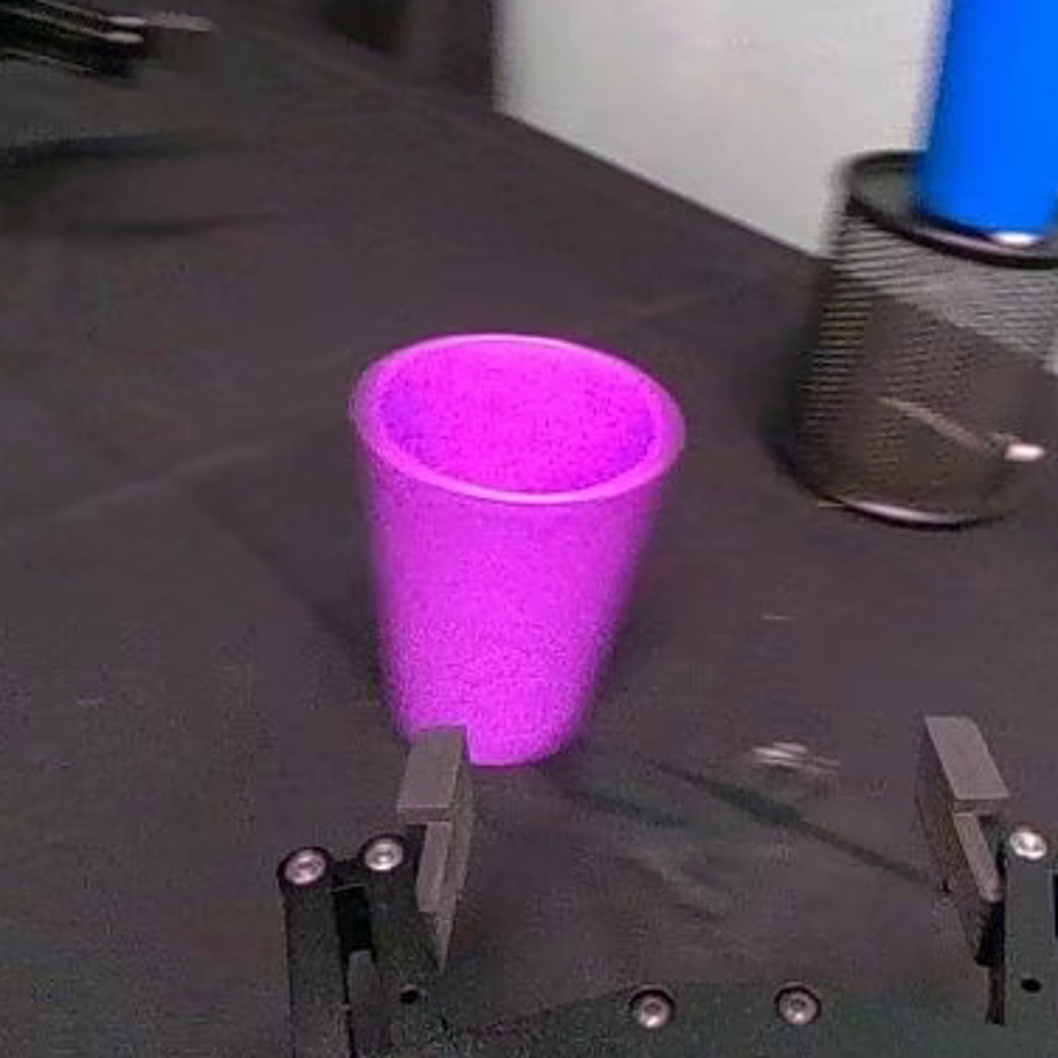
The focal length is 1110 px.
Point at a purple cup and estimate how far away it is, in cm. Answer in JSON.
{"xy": [519, 451], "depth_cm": 26.5}
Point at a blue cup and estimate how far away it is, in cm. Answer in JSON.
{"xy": [1050, 7], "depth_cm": 29.1}
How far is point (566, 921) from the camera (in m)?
0.22
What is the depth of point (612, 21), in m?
0.98
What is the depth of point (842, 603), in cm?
31.9
